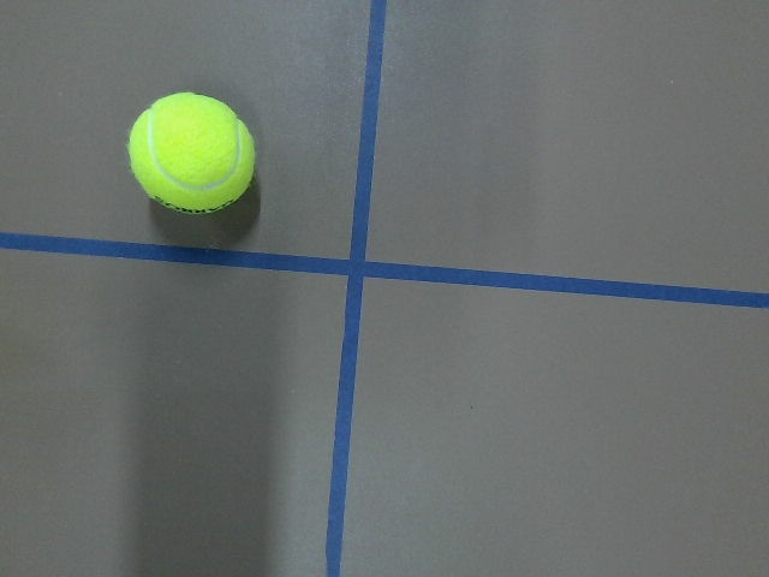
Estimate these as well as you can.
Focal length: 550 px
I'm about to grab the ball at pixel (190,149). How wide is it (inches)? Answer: 2.5in
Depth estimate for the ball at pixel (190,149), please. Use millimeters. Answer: 295mm
